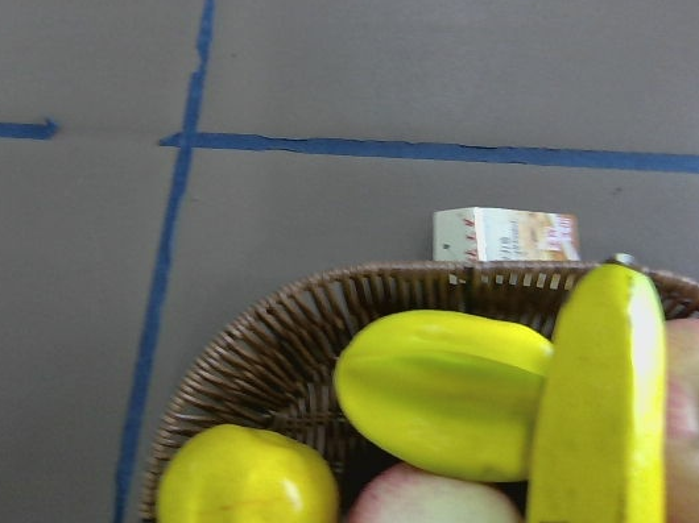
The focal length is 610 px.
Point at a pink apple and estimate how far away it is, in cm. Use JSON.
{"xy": [405, 495], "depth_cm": 21.1}
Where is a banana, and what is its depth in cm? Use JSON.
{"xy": [598, 436], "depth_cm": 15.6}
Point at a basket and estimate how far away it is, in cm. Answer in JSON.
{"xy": [264, 374], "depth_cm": 28.2}
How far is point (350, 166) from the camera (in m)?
0.347
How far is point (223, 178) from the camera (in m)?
0.355
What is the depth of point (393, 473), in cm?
22.4
